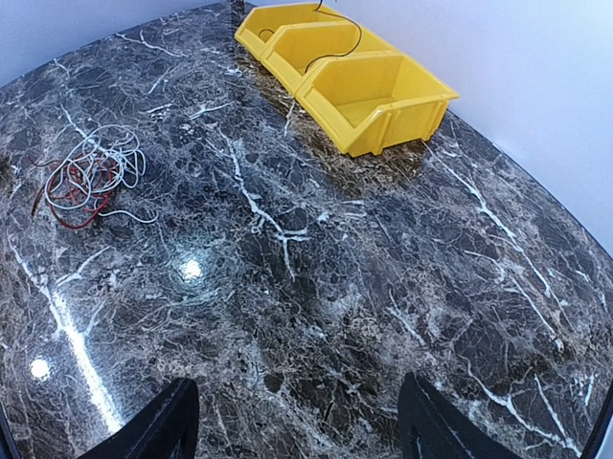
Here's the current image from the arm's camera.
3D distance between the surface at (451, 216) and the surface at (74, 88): 0.639 m.
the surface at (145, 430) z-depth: 0.062 m.
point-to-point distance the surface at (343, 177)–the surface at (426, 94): 0.187 m.
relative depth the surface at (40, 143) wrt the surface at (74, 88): -0.086 m.
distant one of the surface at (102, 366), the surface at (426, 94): The surface at (426, 94).
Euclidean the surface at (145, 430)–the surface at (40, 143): 0.500 m.
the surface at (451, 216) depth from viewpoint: 0.350 m.
